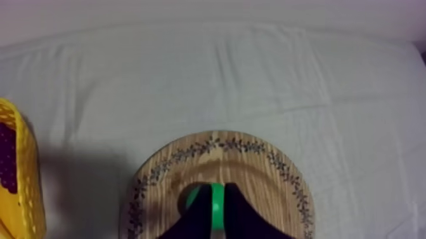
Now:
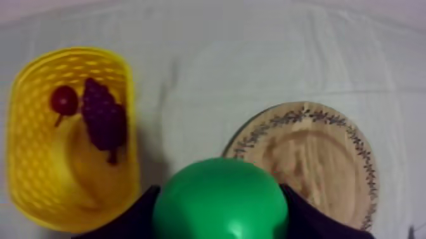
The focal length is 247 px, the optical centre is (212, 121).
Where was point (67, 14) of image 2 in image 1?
out of view
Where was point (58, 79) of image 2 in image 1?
out of view
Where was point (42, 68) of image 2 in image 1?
out of view
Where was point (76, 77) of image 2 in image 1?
out of view
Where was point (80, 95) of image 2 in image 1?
out of view
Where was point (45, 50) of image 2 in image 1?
out of view
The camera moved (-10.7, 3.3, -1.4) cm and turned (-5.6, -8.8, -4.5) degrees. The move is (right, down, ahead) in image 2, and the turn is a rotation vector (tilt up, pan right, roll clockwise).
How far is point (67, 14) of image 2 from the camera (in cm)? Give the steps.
Same point in image 1: out of view, so can't triangulate
Depth ≈ 43.3 cm
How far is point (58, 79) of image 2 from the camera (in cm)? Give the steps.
Same point in image 1: out of view, so can't triangulate
Depth ≈ 33.0 cm
